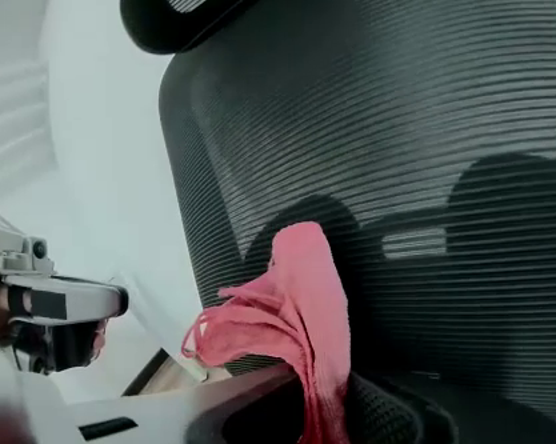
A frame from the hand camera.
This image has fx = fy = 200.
> Locate a red cloth and estimate the distance from the camera (cm). Not visible? Then just say 'N/A'.
<298, 327>, 8.9 cm
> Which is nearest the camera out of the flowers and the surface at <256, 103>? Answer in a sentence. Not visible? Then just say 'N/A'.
N/A
> The surface at <322, 330> is how far from the surface at <311, 340>? Answer in cm. Answer in a sentence.
distance from the surface at <311, 340> to the surface at <322, 330> is roughly 0.7 cm
